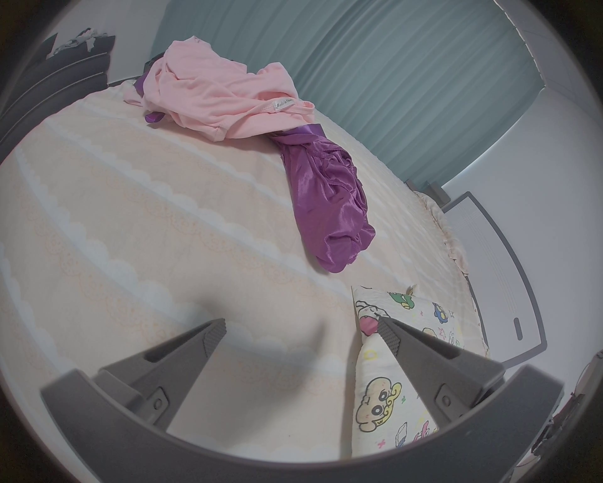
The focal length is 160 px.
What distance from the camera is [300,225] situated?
0.18 meters

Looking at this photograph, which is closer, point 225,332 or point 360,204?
point 225,332

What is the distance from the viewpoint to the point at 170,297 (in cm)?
8.5

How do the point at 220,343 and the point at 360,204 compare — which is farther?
the point at 360,204

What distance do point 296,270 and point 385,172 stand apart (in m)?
0.98

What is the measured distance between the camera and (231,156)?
0.19 metres

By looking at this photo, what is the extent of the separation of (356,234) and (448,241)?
1.13m

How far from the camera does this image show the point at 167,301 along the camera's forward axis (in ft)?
0.27

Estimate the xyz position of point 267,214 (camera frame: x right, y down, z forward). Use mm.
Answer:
(-35, -29, 170)

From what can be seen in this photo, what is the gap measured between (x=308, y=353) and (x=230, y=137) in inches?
10.32

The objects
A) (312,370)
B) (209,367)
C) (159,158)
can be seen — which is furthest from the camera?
(159,158)

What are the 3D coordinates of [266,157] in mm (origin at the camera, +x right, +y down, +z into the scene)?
(-52, -132, 234)

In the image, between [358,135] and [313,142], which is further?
[358,135]

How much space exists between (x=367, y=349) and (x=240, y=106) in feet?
1.01

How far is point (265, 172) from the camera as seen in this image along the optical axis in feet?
0.69

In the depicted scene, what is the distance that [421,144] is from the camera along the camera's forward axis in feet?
3.76

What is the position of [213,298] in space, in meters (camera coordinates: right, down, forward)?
(-0.060, 0.039, 0.101)

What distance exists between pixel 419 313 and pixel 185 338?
249mm

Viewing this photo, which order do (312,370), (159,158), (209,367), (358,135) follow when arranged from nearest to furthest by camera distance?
(209,367) → (312,370) → (159,158) → (358,135)

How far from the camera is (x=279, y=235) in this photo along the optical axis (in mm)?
163

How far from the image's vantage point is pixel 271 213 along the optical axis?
0.17 m

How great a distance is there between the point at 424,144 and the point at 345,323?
5.839 feet

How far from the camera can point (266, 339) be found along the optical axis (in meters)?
0.10
